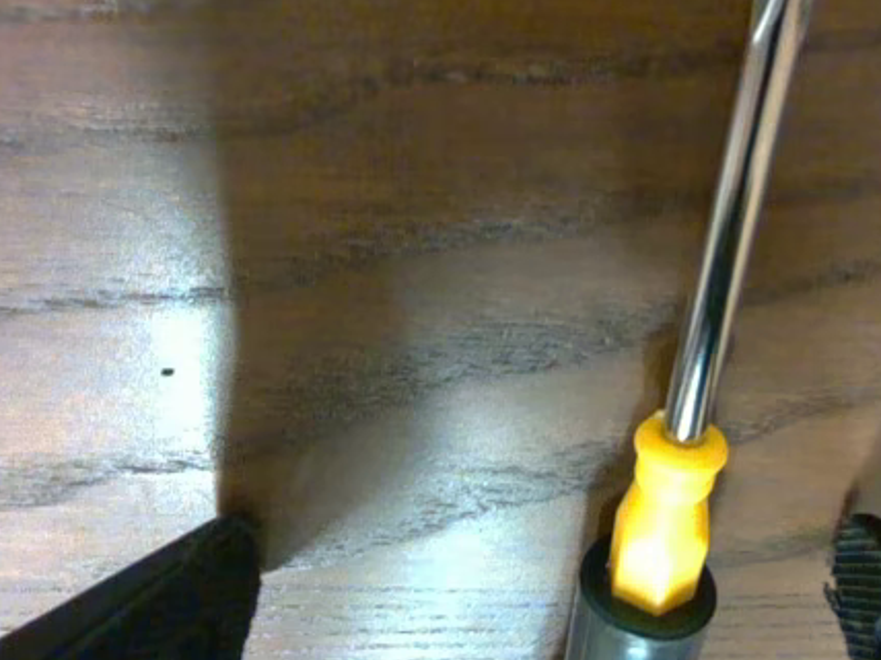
Looking down from my wrist, is the screwdriver at (643, 603) off to my left?
No.
